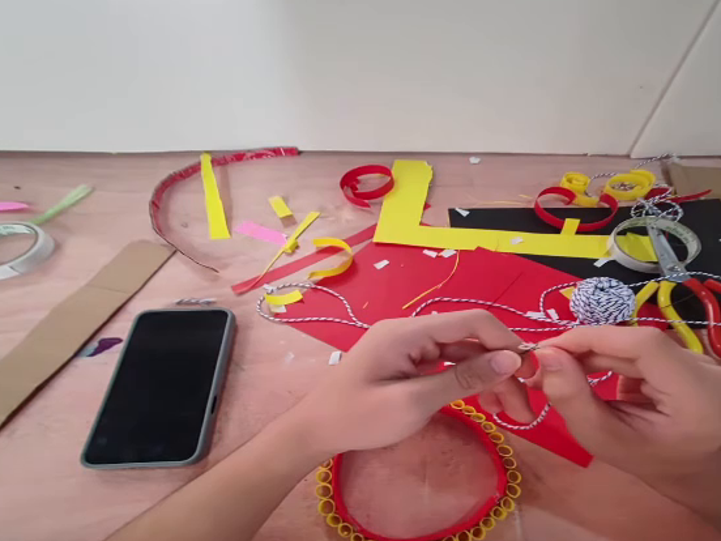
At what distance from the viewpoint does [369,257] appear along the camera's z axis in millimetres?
430

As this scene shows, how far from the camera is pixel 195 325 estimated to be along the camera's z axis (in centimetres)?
36.3

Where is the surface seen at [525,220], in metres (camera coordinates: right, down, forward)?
(0.182, -0.072, 0.457)

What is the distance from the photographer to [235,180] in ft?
1.828

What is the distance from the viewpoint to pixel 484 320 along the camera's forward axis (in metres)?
0.190

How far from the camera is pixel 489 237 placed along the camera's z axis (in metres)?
0.437

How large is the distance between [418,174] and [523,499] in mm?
460

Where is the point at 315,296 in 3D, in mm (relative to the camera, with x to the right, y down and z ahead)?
(-40, 33, 395)

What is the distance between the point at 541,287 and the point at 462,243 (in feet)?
0.336

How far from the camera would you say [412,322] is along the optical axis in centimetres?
19.0

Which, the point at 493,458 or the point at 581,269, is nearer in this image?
the point at 493,458

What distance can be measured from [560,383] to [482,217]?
1.115 feet

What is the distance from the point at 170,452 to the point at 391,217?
0.354 metres

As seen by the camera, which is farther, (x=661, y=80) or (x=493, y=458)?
(x=661, y=80)

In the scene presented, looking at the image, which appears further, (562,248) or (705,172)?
(705,172)

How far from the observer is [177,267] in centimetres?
44.1

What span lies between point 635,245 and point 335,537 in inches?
17.21

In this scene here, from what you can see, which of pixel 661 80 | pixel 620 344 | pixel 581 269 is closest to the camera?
pixel 620 344

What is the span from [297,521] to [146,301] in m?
0.288

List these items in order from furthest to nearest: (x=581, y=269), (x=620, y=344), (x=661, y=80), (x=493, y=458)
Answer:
1. (x=661, y=80)
2. (x=581, y=269)
3. (x=493, y=458)
4. (x=620, y=344)

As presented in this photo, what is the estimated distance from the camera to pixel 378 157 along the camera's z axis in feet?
1.877

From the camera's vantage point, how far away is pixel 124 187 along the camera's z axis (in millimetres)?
556

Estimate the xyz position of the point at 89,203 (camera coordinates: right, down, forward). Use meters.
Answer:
(-0.297, -0.092, 0.537)
